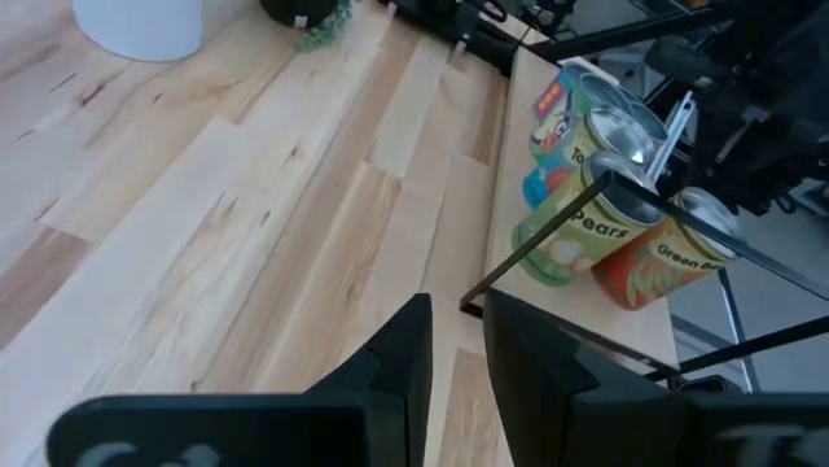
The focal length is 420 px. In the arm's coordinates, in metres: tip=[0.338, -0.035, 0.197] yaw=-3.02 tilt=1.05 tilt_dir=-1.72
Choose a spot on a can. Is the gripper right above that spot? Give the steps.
Can: pixel (617, 215)
Going straight down, the gripper lands at: (298, 449)
Error right in the picture ≈ 0.160 m
Error up in the picture ≈ 0.131 m
Picture right, in the arm's axes = (cos(yaw), sin(yaw)) = (cos(-3.02), sin(-3.02)) = (-0.993, -0.121)
Picture up, in the arm's axes = (-sin(yaw), cos(yaw)) = (0.121, -0.993)
Move = error right · picture right + error up · picture up = 0.160 · (-0.993, -0.121) + 0.131 · (0.121, -0.993) = (-0.143, -0.149) m
Target = tip + move = (0.338, -0.035) + (-0.143, -0.149) = (0.195, -0.184) m
Length of the move = √((-0.143)² + (-0.149)²) = 0.207 m
Lined up (within 0.02 m)? 0.207 ≥ 0.02, so no
